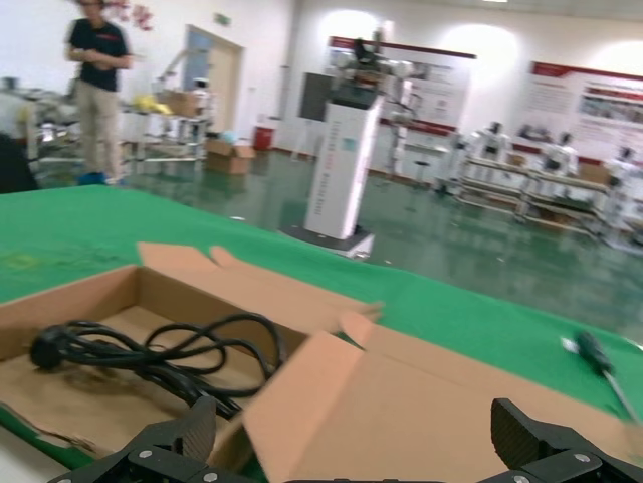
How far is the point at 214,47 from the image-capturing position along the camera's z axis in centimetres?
605.7

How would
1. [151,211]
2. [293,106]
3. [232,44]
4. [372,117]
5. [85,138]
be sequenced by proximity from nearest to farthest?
1. [151,211]
2. [372,117]
3. [85,138]
4. [232,44]
5. [293,106]

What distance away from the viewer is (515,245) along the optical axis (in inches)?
180.10

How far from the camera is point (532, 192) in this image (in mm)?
5861

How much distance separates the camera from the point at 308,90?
6499mm

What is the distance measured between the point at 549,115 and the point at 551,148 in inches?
21.17

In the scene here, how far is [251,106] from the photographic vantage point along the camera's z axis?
6.965 m

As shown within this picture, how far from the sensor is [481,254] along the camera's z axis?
402.1 cm

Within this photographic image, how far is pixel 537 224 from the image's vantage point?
593.9 cm

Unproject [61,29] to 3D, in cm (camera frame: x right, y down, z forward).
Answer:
(-266.9, -218.0, 396.5)

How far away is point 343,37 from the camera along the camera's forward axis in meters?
6.634

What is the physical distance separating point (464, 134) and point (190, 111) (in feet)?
13.782

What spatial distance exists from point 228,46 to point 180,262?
6.692 meters

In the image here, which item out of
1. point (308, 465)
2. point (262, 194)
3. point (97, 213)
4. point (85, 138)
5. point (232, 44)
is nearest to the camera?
point (308, 465)

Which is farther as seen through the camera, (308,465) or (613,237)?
(613,237)

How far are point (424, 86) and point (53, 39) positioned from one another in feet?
16.383

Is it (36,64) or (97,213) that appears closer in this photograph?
(97,213)

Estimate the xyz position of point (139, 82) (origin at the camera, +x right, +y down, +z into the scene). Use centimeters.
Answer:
(-246.0, -215.5, 520.4)

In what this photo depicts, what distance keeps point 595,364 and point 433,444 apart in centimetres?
38.7

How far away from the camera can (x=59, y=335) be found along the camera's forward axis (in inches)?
13.69

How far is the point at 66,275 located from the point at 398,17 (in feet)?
22.993

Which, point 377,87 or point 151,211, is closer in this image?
point 151,211

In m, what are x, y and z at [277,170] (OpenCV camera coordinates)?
(-0.727, -1.159, 6.246)
